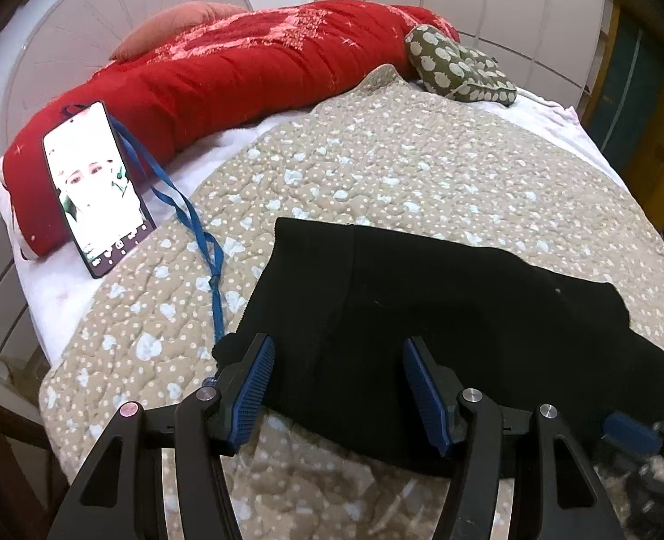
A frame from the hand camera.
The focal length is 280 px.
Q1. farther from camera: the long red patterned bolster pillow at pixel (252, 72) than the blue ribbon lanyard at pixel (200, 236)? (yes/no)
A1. yes

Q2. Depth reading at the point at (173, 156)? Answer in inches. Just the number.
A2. 10.8

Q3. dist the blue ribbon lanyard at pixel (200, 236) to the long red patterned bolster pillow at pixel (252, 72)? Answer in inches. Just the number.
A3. 9.5

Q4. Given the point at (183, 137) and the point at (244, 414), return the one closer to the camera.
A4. point at (244, 414)

